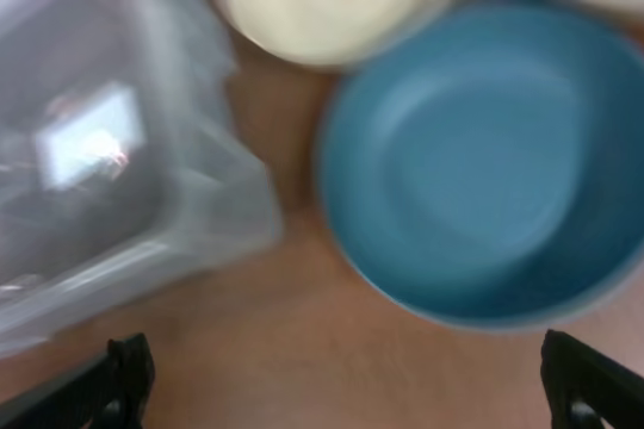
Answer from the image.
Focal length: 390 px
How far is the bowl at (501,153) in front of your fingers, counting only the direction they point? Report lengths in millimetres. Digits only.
190
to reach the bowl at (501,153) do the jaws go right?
yes
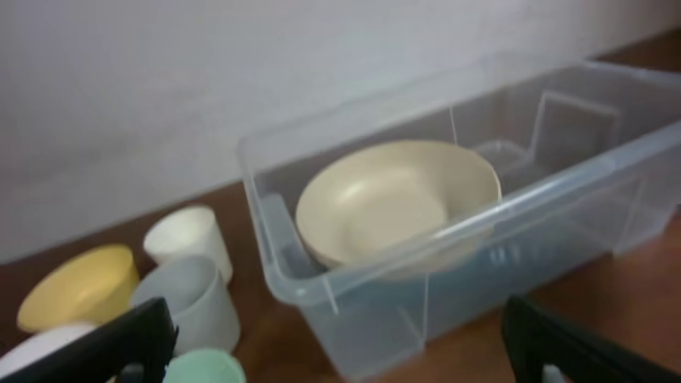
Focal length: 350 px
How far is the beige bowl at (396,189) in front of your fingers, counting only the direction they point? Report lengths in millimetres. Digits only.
319
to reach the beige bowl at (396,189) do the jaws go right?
yes
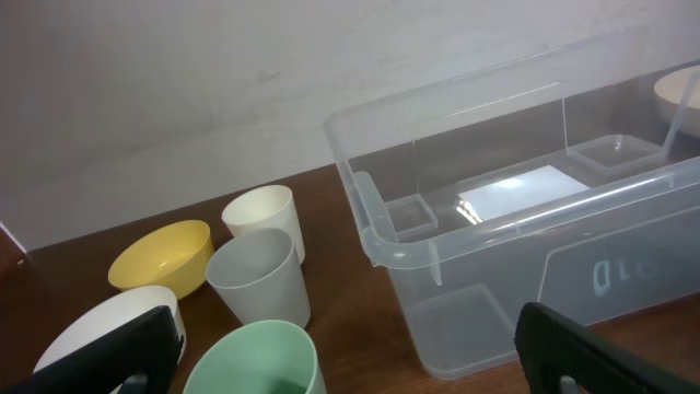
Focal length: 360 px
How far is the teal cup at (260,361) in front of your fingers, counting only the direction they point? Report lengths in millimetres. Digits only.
91
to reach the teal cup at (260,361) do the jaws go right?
no
